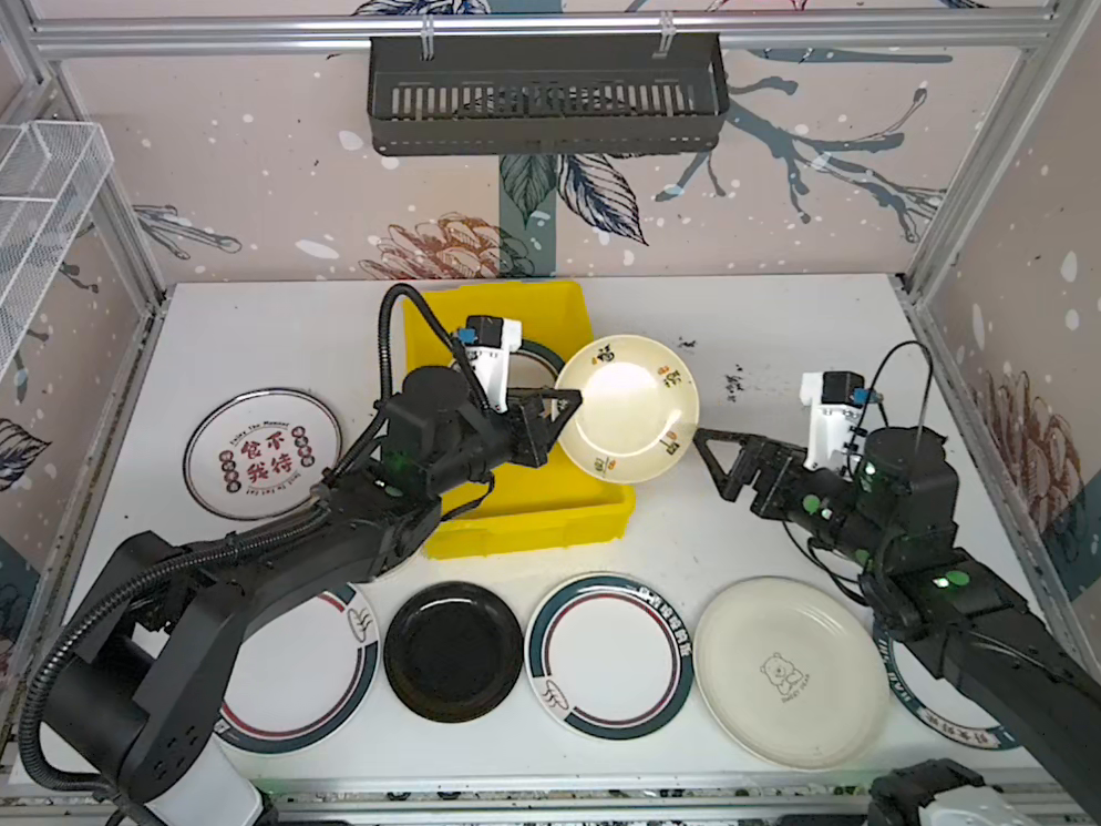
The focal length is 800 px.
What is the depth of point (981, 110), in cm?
107.7
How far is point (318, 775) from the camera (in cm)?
80.2
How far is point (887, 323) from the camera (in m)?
1.22
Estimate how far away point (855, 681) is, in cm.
85.2
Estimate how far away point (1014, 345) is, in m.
1.13
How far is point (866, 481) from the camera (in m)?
0.64
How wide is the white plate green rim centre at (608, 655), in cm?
17.6
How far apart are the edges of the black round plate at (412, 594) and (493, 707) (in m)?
0.15
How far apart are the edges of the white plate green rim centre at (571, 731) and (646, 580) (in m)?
0.18
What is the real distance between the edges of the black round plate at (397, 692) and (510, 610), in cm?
14.6
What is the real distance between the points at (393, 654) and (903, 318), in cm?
88.9
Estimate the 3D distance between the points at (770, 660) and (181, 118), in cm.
98.8
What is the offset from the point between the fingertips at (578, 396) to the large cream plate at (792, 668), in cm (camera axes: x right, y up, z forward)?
23.2, -29.2, 3.0
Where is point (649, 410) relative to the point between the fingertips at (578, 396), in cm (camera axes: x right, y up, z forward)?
7.4, -1.5, 0.1
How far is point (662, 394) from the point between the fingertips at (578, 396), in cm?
8.9
